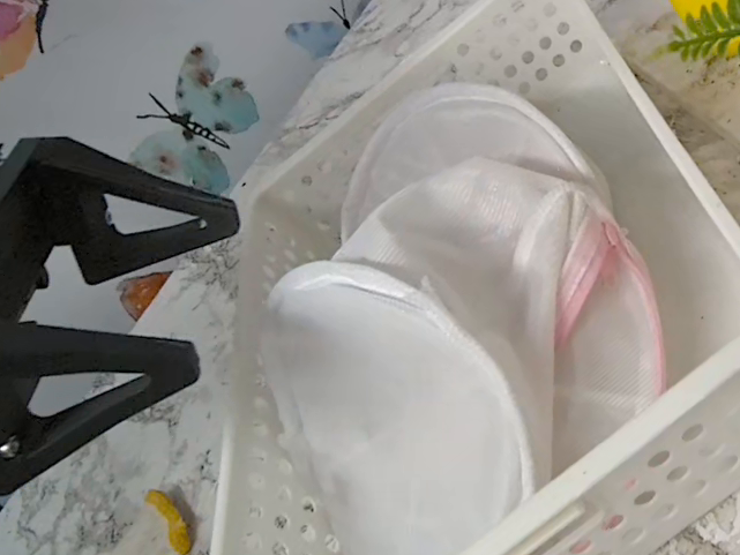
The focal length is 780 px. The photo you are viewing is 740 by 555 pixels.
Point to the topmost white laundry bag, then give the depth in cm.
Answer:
[405,405], 32.9 cm

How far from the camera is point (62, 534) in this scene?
26.82 inches

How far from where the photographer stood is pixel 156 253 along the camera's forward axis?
39.9 cm

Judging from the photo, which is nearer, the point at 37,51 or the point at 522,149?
the point at 522,149

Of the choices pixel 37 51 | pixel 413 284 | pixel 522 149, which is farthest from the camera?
pixel 37 51

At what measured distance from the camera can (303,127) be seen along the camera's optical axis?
2.669 feet

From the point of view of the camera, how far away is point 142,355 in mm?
315

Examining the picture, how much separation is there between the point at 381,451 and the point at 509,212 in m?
0.11

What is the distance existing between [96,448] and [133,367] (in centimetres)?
43.1

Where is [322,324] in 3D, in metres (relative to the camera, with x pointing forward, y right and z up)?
(0.348, -0.015, -0.017)

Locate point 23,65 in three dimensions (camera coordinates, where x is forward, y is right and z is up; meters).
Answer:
(0.828, -0.292, 0.184)

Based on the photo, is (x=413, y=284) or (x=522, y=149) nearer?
(x=413, y=284)

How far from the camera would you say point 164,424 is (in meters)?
0.66

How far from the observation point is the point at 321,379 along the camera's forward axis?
357 millimetres

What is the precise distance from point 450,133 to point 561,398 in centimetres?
15.5

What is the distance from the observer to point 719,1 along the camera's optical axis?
354mm

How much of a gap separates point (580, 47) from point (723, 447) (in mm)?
262

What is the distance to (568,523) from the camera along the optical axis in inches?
10.37
